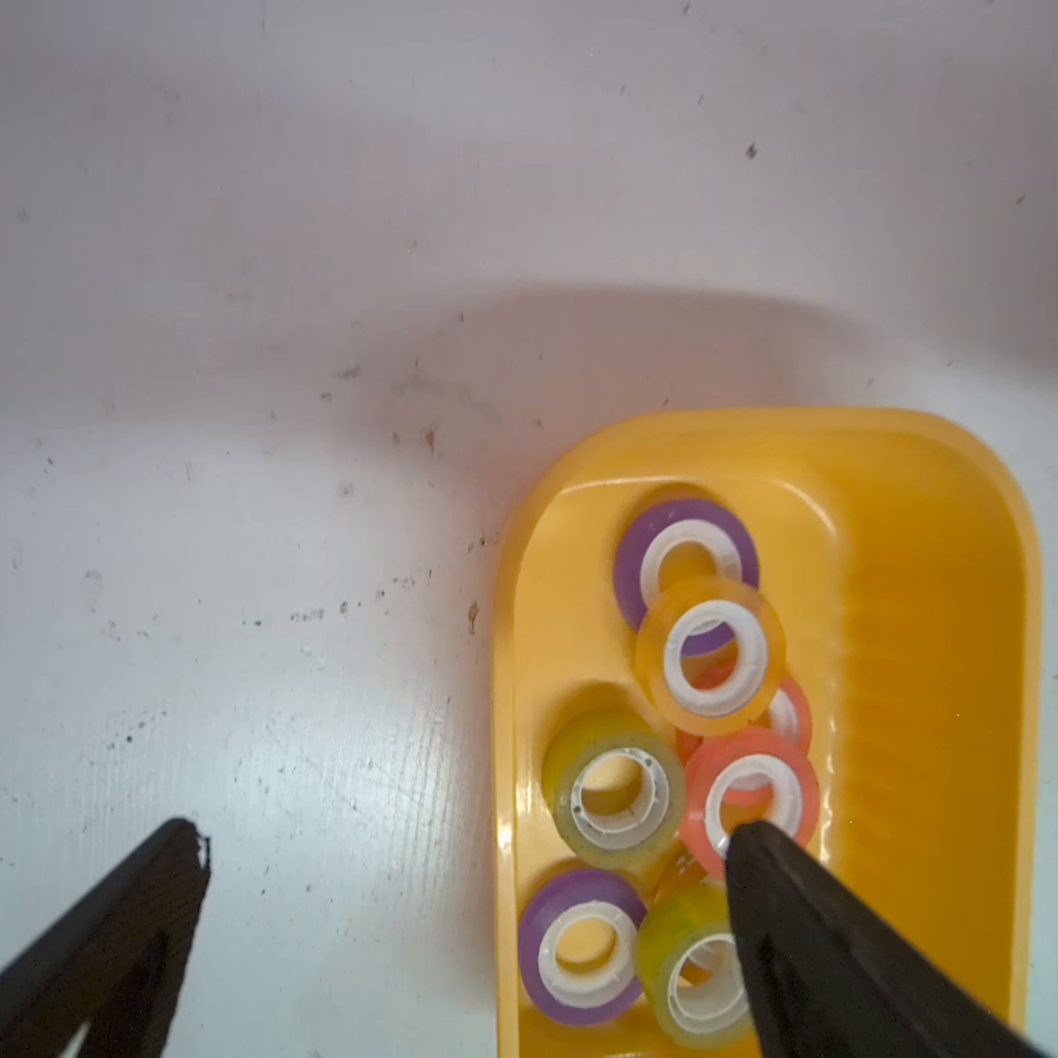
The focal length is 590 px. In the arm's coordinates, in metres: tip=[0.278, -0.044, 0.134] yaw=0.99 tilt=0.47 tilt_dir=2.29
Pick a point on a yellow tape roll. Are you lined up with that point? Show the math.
Yellow tape roll: at (621, 839)
Spot straight below the gripper: (416, 660)
Error right in the picture ≈ 0.074 m
Error up in the picture ≈ -0.062 m
Picture right, in the arm's axes = (cos(yaw), sin(yaw)) = (cos(0.99), sin(0.99)) = (0.549, 0.836)
Picture up, in the arm's axes = (-sin(yaw), cos(yaw)) = (-0.836, 0.549)
Move = error right × picture right + error up × picture up = 0.074 × (0.549, 0.836) + (-0.062) × (-0.836, 0.549) = (0.092, 0.028) m
Target = tip + move = (0.278, -0.044) + (0.092, 0.028) = (0.370, -0.016) m
Distance to move = √(0.092² + 0.028²) = 0.096 m
Lined up (within 0.02 m)? 0.096 ≥ 0.02, so no
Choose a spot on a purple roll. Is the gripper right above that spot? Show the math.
Purple roll: at (585, 997)
Spot straight below the gripper: (416, 660)
Error right in the picture ≈ 0.065 m
Error up in the picture ≈ -0.124 m
Picture right, in the arm's axes = (cos(yaw), sin(yaw)) = (cos(0.99), sin(0.99)) = (0.549, 0.836)
Picture up, in the arm's axes = (-sin(yaw), cos(yaw)) = (-0.836, 0.549)
Move = error right × picture right + error up × picture up = 0.065 × (0.549, 0.836) + (-0.124) × (-0.836, 0.549) = (0.139, -0.014) m
Target = tip + move = (0.278, -0.044) + (0.139, -0.014) = (0.417, -0.058) m
Distance to move = √(0.139² + (-0.014)²) = 0.140 m
Lined up (within 0.02 m)? 0.140 ≥ 0.02, so no
